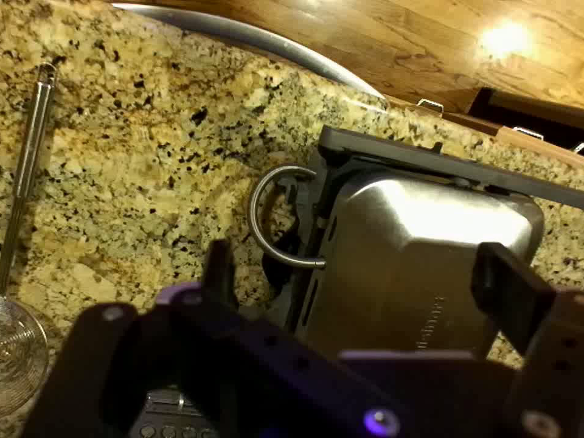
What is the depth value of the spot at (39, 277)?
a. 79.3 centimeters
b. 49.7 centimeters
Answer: b
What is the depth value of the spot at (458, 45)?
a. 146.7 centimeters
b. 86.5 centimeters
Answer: a
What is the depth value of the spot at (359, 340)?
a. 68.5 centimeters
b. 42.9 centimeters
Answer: b
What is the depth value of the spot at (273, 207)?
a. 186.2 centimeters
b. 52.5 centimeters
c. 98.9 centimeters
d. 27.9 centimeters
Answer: b
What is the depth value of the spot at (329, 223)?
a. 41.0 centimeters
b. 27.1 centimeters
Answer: a
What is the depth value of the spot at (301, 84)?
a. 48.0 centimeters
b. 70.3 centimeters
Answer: a
